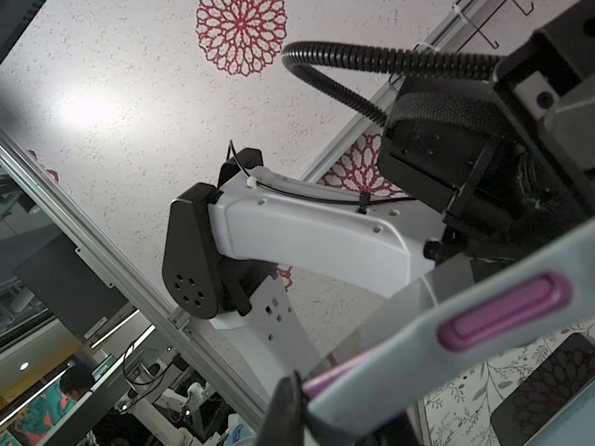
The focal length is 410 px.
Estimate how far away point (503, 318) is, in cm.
6.9
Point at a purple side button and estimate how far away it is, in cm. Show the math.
Location: (504, 313)
Edges: (442, 345), (568, 282)
Size in the image = √((568 - 442)² + (345 - 282)²) = 141 px
True size ≈ 2.3 cm
Distance = focal length · true size / size in the image = 410 · 2.3 / 141 = 6.7 cm
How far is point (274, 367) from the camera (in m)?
0.397
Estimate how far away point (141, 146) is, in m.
0.778
